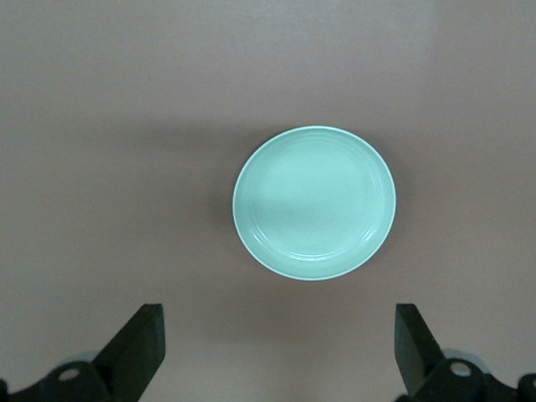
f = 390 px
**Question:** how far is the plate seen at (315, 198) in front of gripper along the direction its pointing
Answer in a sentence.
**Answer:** Moving straight along its axis, the tool tip reaches the level of the plate seen at (315, 198) after 13.1 inches.

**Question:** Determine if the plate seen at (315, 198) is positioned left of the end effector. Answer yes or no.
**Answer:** No

